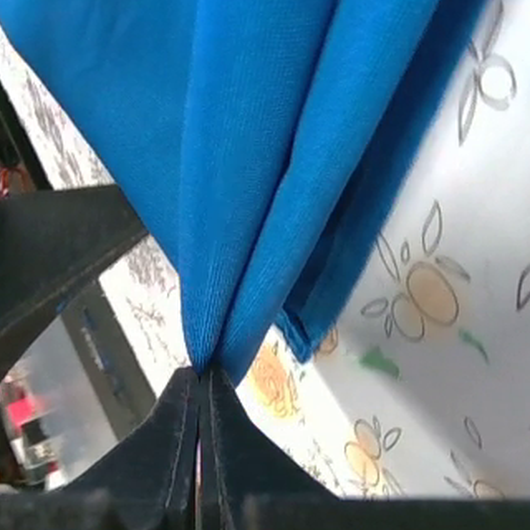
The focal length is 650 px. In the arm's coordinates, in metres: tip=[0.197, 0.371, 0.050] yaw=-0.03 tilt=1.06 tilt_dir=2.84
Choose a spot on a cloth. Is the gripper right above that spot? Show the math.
Cloth: at (249, 50)
Where the gripper would land: (295, 343)
Gap right in the image ≈ -0.004 m
Gap up in the image ≈ 0.071 m
Image right, in the arm's axes = (cos(yaw), sin(yaw)) = (cos(-0.03), sin(-0.03)) = (1.000, -0.030)
Image up, in the arm's axes = (-sin(yaw), cos(yaw)) = (0.030, 1.000)
Move = gap right × image right + gap up × image up = -0.004 × (1.000, -0.030) + 0.071 × (0.030, 1.000) = (-0.002, 0.071) m
Target = tip + move = (0.197, 0.371) + (-0.002, 0.071) = (0.195, 0.442) m
Length of the move = √((-0.002)² + 0.071²) = 0.071 m
Lined up (within 0.02 m)? 0.071 ≥ 0.02, so no
